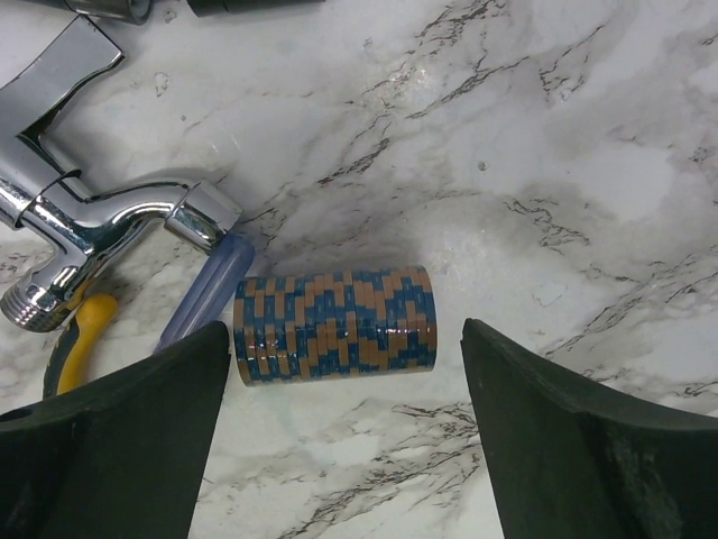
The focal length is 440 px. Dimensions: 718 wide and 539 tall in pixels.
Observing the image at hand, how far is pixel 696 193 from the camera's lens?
182mm

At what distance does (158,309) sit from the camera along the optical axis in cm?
17.5

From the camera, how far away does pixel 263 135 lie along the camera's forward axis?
0.158m

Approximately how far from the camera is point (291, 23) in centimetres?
14.7

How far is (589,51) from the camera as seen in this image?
0.521ft

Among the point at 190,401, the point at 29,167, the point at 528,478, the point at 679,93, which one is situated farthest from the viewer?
the point at 679,93

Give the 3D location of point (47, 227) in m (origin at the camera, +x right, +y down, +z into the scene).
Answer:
(-0.101, -0.014, 0.139)

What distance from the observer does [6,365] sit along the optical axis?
177mm

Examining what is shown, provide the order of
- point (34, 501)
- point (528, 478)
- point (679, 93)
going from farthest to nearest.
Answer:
1. point (679, 93)
2. point (528, 478)
3. point (34, 501)

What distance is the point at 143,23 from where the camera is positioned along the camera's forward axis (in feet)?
0.462

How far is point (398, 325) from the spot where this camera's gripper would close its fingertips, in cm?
1.8

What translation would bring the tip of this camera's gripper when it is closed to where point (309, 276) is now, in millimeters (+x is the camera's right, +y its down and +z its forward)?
(-13, -18, 7)

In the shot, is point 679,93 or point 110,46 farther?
point 679,93

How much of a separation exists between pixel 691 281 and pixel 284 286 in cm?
18.1

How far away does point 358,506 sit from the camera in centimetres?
22.0

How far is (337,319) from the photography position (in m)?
0.144

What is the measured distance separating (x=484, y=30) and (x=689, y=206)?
0.115 metres

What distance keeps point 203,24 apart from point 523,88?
0.375ft

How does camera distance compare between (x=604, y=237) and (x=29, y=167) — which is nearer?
(x=29, y=167)

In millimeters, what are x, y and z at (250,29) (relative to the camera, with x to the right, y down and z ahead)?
(-38, -81, 146)

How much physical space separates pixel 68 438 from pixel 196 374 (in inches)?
1.99

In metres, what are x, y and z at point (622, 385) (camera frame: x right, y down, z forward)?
(0.126, 0.055, 0.212)

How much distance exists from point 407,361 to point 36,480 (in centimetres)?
10.8

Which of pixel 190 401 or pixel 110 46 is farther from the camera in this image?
pixel 110 46

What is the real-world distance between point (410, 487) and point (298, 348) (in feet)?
0.399

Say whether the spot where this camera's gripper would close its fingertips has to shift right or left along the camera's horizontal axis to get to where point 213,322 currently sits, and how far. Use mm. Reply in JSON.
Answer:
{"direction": "left", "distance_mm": 42}

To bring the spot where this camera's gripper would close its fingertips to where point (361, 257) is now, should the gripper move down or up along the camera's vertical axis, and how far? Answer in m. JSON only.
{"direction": "up", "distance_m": 0.025}
